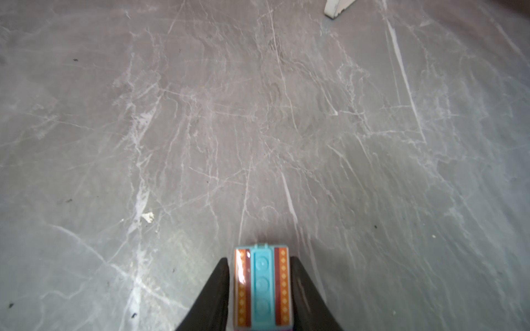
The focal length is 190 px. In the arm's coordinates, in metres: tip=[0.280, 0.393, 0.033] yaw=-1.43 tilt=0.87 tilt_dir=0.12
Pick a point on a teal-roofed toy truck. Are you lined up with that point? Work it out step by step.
Teal-roofed toy truck: pixel (261, 286)
Where the gripper would land if lowered vertically: (256, 265)
Gap right in the picture ≈ 0.002 m
Gap up in the picture ≈ -0.006 m
Picture right, in the arm's axes = (cos(yaw), sin(yaw)) = (cos(-1.43), sin(-1.43)) = (0.140, -0.990)
Picture up, in the arm's axes = (-sin(yaw), cos(yaw)) = (0.990, 0.140)
Move = gap right × picture right + gap up × picture up = 0.002 × (0.140, -0.990) + (-0.006) × (0.990, 0.140) = (-0.006, -0.003) m
Target = tip + move = (0.280, 0.393) + (-0.006, -0.003) = (0.274, 0.390) m
Length of the move = √((-0.006)² + (-0.003)²) = 0.007 m
Lined up (within 0.02 m)? 0.007 < 0.02, so yes
